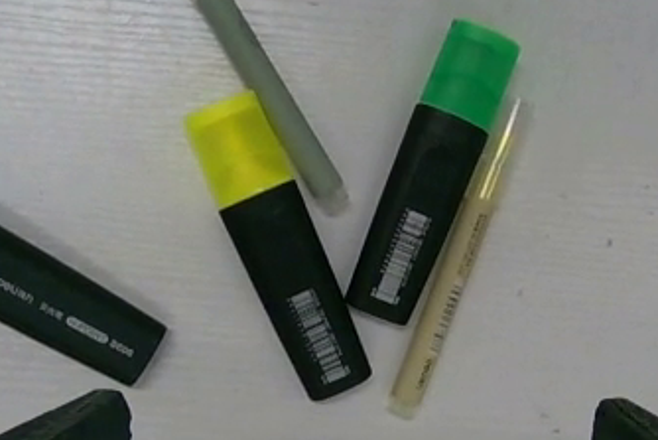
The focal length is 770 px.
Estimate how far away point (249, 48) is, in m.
0.253
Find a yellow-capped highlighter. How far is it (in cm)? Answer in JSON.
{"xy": [237, 146], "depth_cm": 24.9}
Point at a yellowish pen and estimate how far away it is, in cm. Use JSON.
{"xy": [456, 269], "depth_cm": 26.9}
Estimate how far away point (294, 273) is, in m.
0.256
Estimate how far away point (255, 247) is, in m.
0.254
